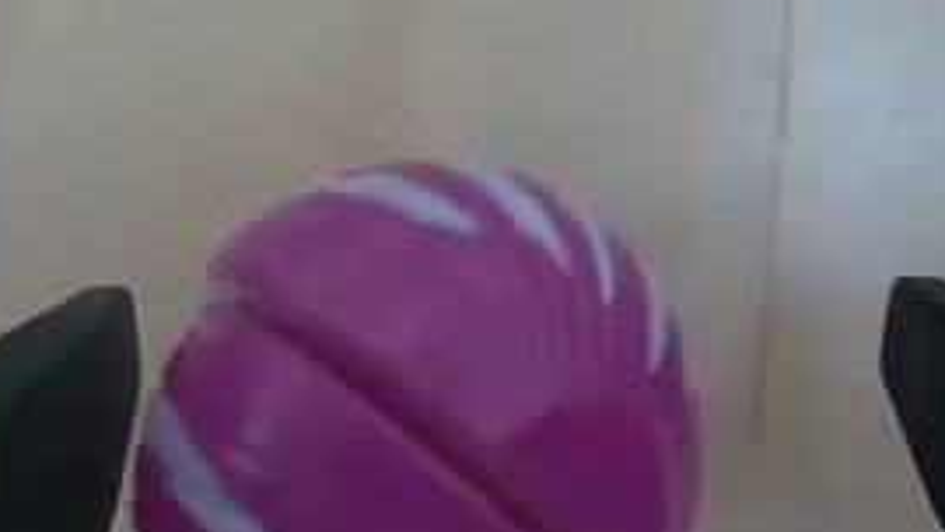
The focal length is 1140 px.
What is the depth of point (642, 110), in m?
0.13
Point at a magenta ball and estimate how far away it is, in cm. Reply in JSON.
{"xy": [414, 509], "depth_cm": 8.2}
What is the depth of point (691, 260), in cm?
12.6
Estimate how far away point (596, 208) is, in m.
0.13
